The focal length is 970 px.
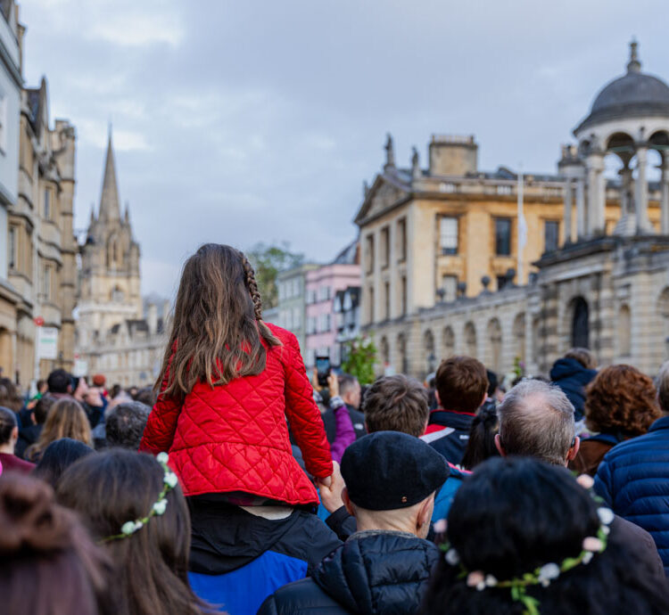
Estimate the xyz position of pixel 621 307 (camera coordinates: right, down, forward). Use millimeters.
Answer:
(9012, -14, 30516)

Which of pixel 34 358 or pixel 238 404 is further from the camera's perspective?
pixel 34 358

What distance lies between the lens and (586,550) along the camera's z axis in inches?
87.0

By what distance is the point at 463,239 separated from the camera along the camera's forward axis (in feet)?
192

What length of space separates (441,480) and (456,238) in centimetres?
5558

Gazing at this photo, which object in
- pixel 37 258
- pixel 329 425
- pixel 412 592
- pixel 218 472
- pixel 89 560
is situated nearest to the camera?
pixel 89 560

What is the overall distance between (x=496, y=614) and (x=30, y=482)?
1094 millimetres

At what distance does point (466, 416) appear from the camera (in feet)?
22.0

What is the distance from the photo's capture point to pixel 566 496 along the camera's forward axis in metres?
2.23

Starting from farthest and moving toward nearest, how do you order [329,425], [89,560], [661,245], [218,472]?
1. [661,245]
2. [329,425]
3. [218,472]
4. [89,560]

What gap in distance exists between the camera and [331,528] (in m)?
4.67

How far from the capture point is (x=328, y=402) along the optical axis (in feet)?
31.8

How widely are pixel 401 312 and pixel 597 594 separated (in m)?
58.2

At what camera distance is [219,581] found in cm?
414

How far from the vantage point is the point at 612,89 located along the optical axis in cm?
3102

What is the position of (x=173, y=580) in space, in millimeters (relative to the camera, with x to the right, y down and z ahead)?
(-459, 779, 2768)

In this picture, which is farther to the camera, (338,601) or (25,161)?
(25,161)

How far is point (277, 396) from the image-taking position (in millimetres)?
4426

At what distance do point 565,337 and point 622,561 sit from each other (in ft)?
106

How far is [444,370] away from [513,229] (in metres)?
53.5

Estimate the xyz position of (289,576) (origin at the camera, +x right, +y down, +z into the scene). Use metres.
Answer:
(-0.19, 1.16, 4.17)

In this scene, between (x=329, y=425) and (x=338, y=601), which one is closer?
(x=338, y=601)

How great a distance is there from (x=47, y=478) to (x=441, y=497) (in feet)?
6.70
